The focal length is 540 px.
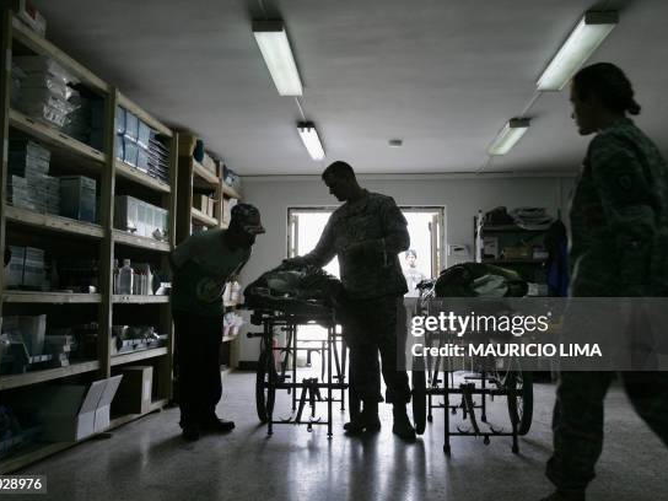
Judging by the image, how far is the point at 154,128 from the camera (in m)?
4.74

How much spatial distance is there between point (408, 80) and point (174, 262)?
2.38m

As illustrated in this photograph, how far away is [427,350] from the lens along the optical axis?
3797mm

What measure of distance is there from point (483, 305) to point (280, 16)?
2.14 meters

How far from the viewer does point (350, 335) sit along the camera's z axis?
357 centimetres

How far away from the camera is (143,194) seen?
5.08 metres

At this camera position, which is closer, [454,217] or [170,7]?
[170,7]

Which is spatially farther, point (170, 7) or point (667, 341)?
point (170, 7)

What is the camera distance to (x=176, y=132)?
5.42 metres

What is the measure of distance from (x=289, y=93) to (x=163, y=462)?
2987 millimetres

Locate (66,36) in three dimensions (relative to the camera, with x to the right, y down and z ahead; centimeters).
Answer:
(-180, -144, 359)

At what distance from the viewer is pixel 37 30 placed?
3.05 m

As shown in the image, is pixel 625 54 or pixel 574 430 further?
pixel 625 54

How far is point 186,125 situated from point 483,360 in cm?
387

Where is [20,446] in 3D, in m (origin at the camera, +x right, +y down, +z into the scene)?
(-1.74, 1.09, 2.96)

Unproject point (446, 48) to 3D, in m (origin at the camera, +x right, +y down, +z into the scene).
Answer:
(0.80, -1.43, 3.81)

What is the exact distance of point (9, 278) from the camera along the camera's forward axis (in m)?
2.97

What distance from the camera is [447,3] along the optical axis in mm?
3208

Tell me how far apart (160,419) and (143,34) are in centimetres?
281

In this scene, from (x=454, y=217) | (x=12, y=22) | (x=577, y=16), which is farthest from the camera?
(x=454, y=217)

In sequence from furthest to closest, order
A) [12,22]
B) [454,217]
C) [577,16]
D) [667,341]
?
[454,217] > [577,16] > [12,22] > [667,341]

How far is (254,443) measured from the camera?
130 inches

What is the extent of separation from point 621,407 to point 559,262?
2.66m
